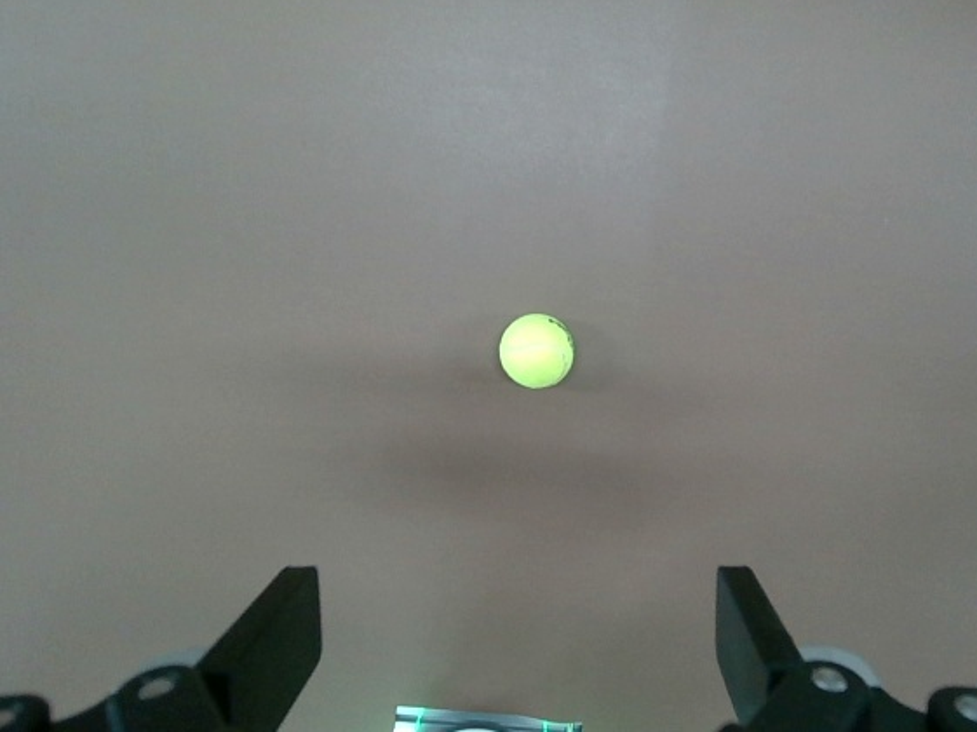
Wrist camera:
20 cm forward along the gripper axis — would that still leave it short of the ball seen at column 537, row 352?
[a] No
[b] Yes
[b] Yes
